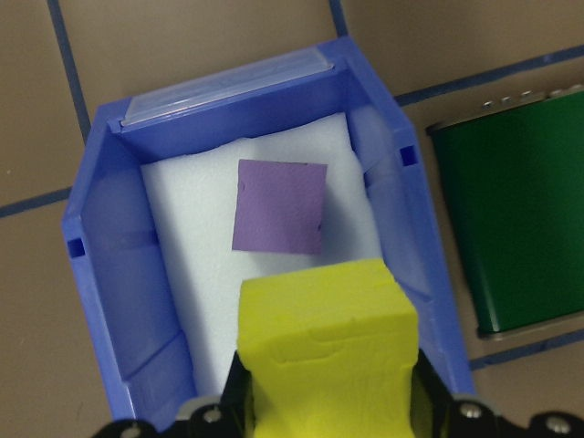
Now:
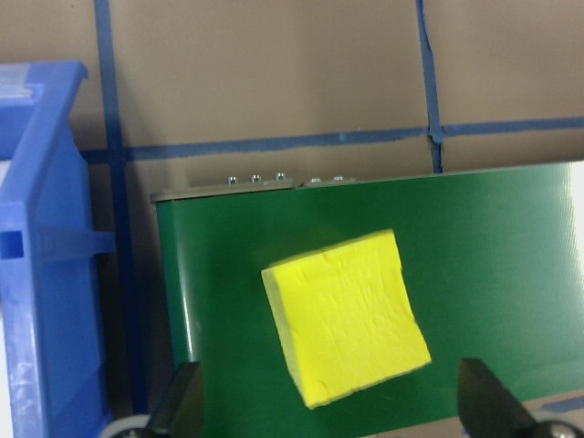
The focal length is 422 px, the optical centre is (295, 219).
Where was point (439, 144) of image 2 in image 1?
out of view
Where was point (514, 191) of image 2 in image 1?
out of view
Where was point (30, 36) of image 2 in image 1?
[288, 30]
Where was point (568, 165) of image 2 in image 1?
out of view
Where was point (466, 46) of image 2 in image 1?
out of view
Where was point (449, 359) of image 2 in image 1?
out of view
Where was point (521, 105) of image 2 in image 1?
out of view
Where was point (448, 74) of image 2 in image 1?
out of view
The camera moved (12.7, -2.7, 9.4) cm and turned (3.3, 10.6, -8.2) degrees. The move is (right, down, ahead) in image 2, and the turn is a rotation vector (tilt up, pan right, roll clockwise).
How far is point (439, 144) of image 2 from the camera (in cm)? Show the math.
Match in image 1: out of view, so can't triangulate
Depth by eye: about 33.5 cm
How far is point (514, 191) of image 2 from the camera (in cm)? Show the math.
Match in image 1: out of view, so can't triangulate
Depth by eye: about 27.0 cm
